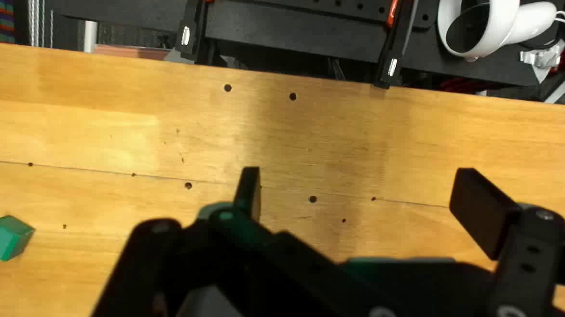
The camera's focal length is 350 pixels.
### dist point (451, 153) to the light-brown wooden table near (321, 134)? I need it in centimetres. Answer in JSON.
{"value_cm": 17.5}

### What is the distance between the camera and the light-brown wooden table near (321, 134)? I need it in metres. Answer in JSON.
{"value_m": 0.470}

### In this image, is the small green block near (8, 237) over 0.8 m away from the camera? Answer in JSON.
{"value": false}

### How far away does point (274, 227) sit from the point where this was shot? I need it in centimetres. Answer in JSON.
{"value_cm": 47.9}

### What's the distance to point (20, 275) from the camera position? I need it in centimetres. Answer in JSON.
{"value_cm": 50.1}

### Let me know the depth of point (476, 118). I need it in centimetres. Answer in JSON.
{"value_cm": 45.9}

